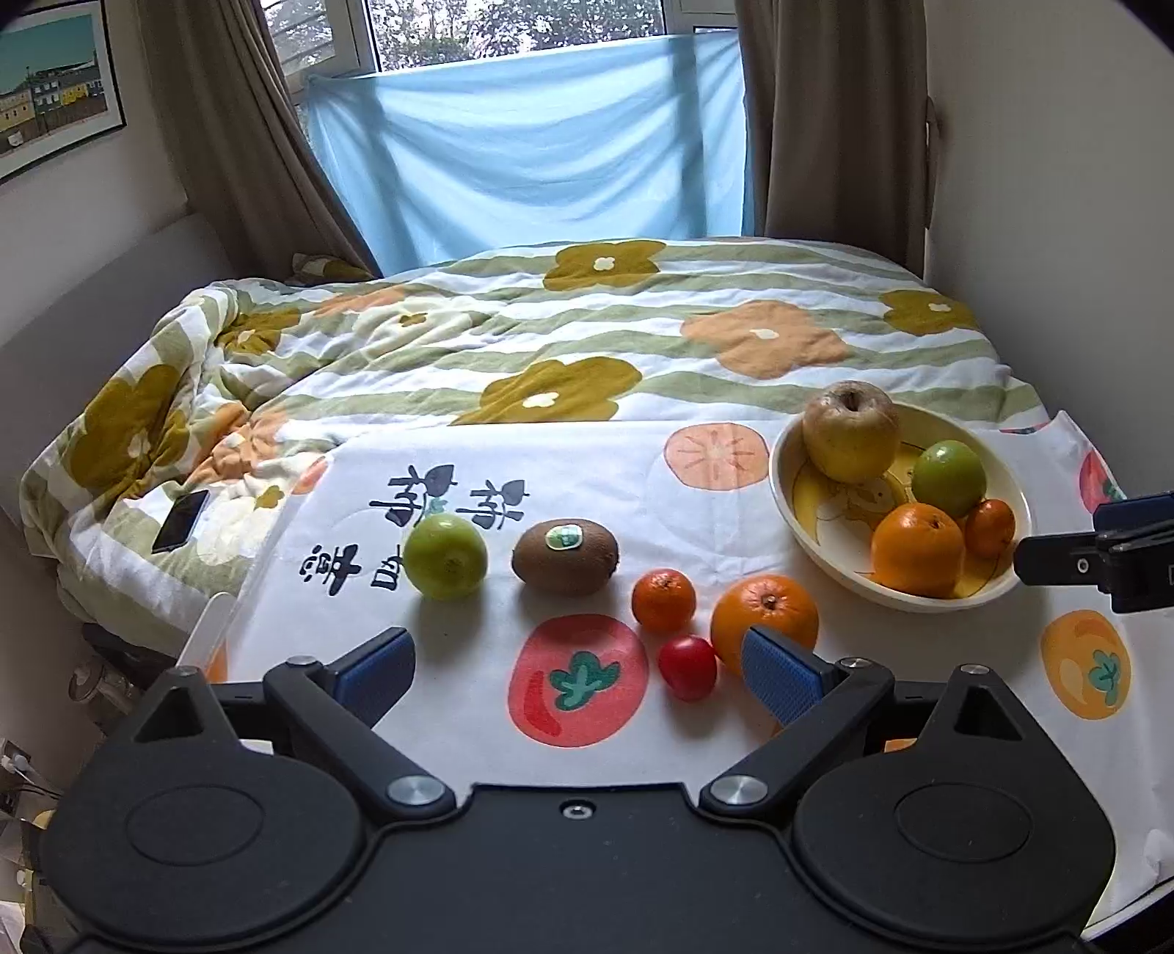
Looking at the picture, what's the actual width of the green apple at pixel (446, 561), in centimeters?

5.2

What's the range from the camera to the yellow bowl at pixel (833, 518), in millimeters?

340

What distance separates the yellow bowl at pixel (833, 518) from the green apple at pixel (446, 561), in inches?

9.9

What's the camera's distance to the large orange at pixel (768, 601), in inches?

10.2

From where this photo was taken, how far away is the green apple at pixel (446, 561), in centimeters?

31.7

